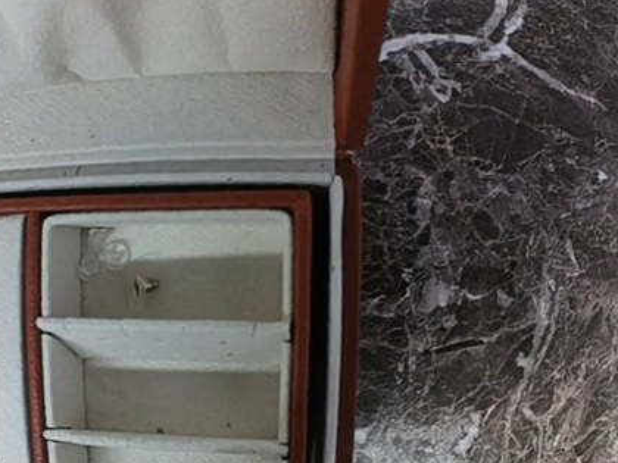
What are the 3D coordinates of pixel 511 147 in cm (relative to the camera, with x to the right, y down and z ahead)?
(7.0, -2.9, 16.4)

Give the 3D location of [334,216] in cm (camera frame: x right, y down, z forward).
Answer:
(0.5, -0.3, 9.9)

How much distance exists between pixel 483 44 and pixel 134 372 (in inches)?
6.08

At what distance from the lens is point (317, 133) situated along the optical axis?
101 mm

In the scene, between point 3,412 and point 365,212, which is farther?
point 365,212

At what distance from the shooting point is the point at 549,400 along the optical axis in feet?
0.516

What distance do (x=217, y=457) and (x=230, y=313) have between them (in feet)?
0.107

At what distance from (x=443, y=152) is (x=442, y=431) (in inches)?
3.64

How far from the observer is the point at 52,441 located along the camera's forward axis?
3.69 inches

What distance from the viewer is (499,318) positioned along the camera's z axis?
15.9cm

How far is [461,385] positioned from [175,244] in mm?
107

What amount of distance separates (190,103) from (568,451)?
16.9 cm

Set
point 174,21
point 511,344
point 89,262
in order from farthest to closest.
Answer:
point 511,344, point 89,262, point 174,21

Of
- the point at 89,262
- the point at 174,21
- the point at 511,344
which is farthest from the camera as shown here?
the point at 511,344

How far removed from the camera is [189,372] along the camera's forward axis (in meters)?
0.105

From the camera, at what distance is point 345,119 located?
0.094 m

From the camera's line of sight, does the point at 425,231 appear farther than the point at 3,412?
Yes

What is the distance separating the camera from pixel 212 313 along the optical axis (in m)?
0.105

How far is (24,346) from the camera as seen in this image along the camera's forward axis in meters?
0.095

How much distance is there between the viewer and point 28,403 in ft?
0.307

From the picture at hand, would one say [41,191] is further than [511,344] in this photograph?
No

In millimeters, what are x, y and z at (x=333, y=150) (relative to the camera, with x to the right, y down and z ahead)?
(5, -16, 102)

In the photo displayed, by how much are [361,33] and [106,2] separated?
4.4cm
